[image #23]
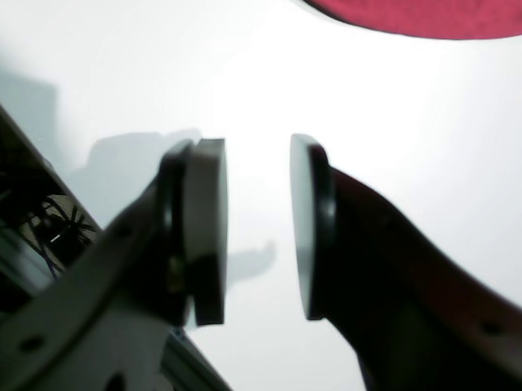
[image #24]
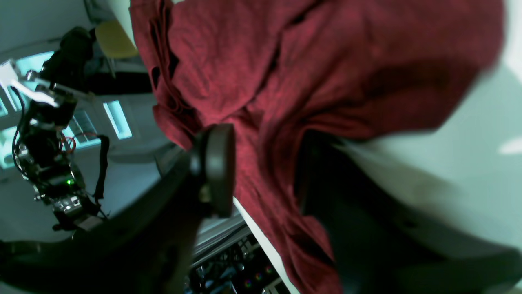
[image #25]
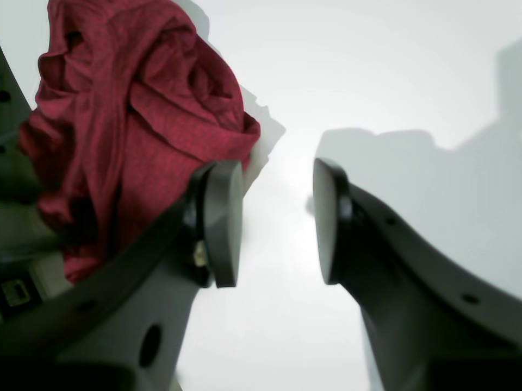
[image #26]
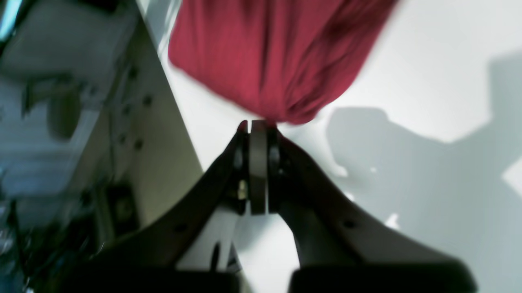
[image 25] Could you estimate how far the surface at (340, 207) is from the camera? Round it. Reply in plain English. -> Roughly 3 inches.
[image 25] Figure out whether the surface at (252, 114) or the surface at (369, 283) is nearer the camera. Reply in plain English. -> It's the surface at (369, 283).
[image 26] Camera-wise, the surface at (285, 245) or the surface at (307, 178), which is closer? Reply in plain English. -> Closer: the surface at (307, 178)
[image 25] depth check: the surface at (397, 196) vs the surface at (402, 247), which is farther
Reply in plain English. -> The more distant is the surface at (397, 196).
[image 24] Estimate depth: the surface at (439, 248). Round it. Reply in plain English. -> Around 2 inches.
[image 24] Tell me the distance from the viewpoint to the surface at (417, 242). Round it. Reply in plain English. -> It's about 2 inches away.
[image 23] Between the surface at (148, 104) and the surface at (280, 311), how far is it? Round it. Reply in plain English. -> Roughly 5 inches.
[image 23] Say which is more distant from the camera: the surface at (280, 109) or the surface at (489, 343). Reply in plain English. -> The surface at (280, 109).
